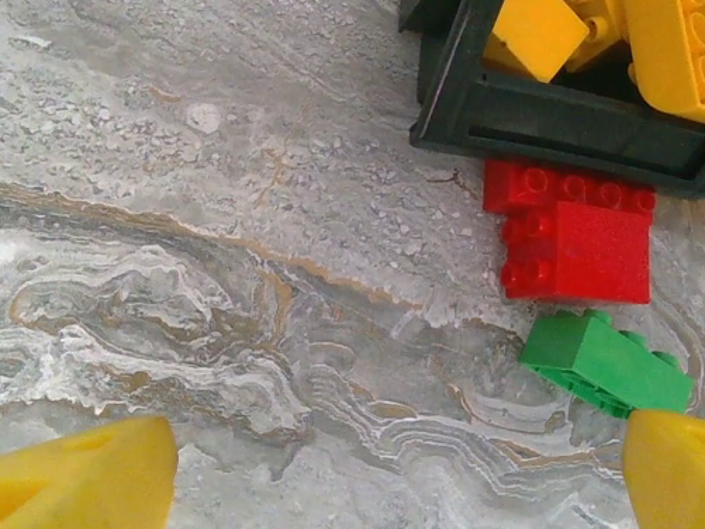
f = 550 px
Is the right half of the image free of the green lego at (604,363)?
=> no
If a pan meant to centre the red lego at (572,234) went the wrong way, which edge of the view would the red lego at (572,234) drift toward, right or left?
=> right
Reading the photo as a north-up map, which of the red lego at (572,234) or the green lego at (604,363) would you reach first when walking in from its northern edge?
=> the red lego
